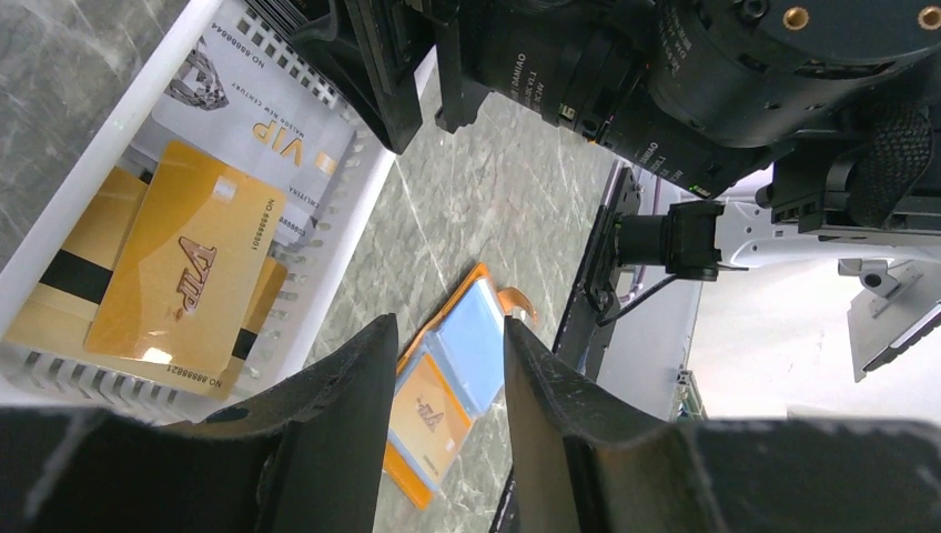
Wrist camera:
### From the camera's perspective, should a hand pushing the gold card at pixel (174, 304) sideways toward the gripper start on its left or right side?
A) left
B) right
A

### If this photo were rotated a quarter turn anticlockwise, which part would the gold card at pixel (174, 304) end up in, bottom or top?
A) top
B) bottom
B

